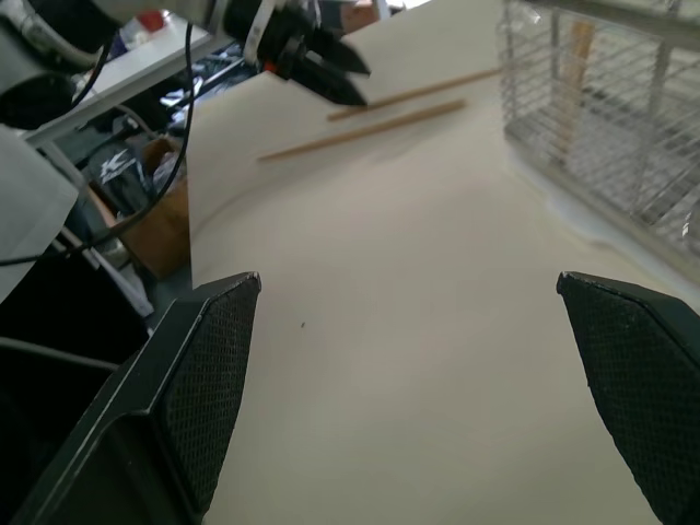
<question>Which is the closer of the two, the point at (564, 152) or the point at (623, 352)?</question>
<answer>the point at (623, 352)</answer>
<question>What's the camera's distance to the point at (54, 54), in cm? A rough figure will do.</question>
<answer>35 centimeters</answer>
<question>I'd like the distance from the camera to the point at (559, 170). Give it in cm. A rough figure will do.</question>
<answer>32 centimeters</answer>
<question>Please report the distance between the lens and the point at (371, 114). Give it in cm. A rough figure will do.</question>
<answer>47 centimeters</answer>
<question>Which object has the greater depth, the point at (572, 222) or the point at (689, 342)?</question>
<answer>the point at (572, 222)</answer>
<question>How far apart, point to point, are the point at (572, 222) and the point at (54, 54), in cm? A rough figure will do.</question>
<answer>43 centimeters</answer>
